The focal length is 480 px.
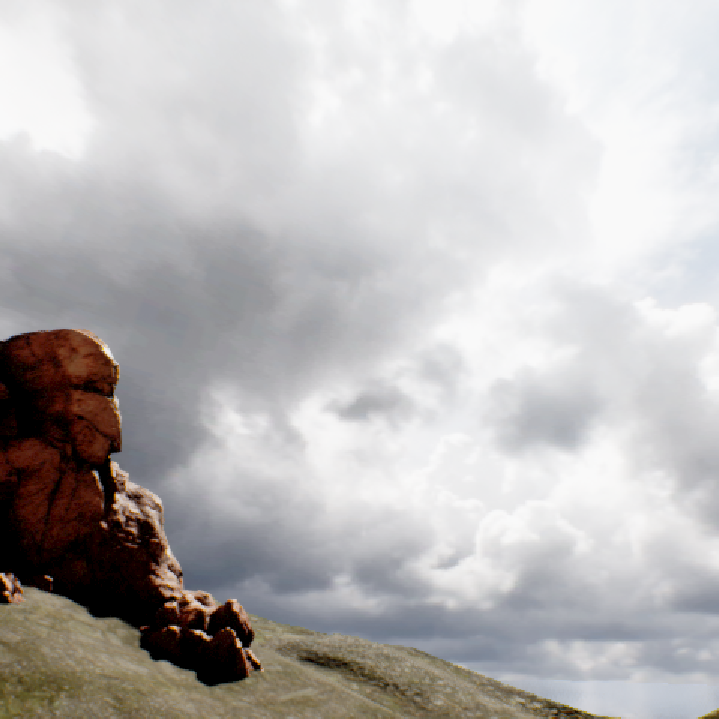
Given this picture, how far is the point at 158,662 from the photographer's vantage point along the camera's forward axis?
12117mm

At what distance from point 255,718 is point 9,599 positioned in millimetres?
6380

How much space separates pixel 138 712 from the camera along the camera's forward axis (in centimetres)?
874

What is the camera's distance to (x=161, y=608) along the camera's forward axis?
14.3 m

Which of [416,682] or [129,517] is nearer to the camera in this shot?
[129,517]

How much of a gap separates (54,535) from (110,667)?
226 inches

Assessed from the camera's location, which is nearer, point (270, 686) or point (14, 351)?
point (270, 686)

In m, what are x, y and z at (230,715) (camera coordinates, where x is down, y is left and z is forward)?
(7.82, 2.79, 10.30)

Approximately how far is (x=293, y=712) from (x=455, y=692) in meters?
26.1

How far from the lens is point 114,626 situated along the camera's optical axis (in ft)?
43.8

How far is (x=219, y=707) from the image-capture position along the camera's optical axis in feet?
34.5

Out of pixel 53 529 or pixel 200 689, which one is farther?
pixel 53 529

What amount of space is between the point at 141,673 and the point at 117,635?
9.02 ft

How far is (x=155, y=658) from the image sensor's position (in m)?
12.3

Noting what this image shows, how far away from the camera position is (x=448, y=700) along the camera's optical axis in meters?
29.6

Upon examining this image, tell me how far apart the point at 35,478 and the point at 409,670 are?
1217 inches

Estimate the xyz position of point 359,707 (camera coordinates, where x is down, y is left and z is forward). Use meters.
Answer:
(9.76, -0.04, 12.98)

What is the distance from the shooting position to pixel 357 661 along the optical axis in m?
34.2

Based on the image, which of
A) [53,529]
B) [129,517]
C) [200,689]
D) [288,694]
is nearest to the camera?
[200,689]

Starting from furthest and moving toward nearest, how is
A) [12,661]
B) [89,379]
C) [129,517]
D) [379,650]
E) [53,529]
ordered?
[379,650], [129,517], [89,379], [53,529], [12,661]

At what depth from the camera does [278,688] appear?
12.7 m

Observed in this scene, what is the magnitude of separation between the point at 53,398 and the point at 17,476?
2733mm

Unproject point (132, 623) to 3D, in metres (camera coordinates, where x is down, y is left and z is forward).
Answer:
(7.74, 6.53, 13.95)
